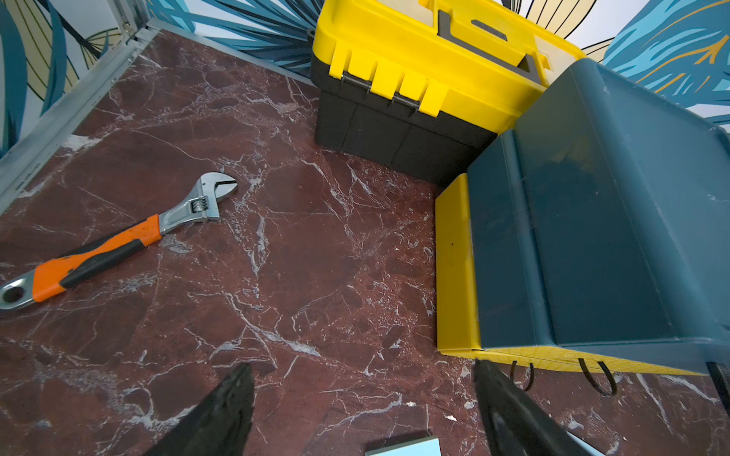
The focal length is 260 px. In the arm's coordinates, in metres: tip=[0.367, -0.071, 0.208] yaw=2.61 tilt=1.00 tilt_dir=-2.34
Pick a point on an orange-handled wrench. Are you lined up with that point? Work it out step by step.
Orange-handled wrench: at (62, 273)
Spot straight below the gripper: (297, 371)
Offset right in the picture ≈ -0.210 m
Offset up in the picture ≈ 0.070 m
Picture right, in the arm's axes = (cos(yaw), sin(yaw)) = (cos(2.61), sin(2.61)) = (-0.862, 0.507)
Picture up, in the arm's axes = (-sin(yaw), cos(yaw)) = (-0.507, -0.862)
Move = offset right × picture right + offset up × picture up = -0.210 × (-0.862, 0.507) + 0.070 × (-0.507, -0.862) = (0.146, -0.167) m
New position = tip + move = (0.367, -0.071) + (0.146, -0.167) = (0.513, -0.238) m
Length of the move = √(0.146² + (-0.167)²) = 0.222 m
Lined up (within 0.02 m)? 0.222 ≥ 0.02, so no
